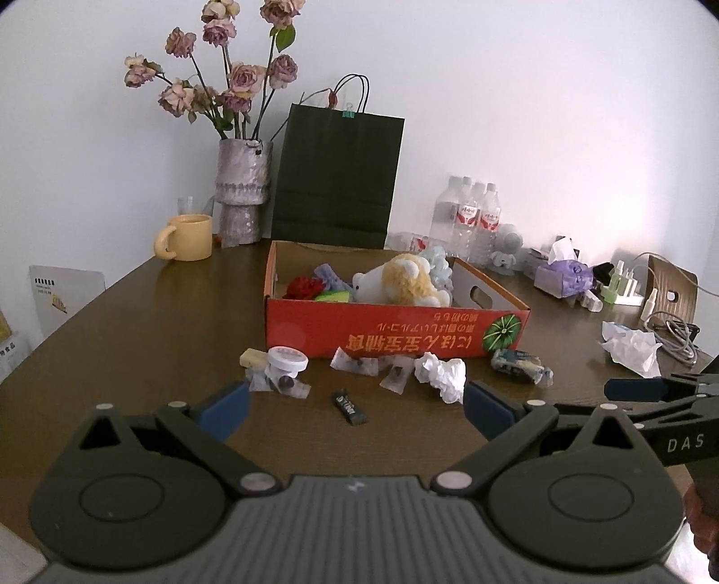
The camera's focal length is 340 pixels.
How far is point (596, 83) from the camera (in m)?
0.681
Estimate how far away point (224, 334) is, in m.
0.387
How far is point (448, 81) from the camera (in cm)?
70.2
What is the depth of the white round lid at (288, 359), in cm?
34.0
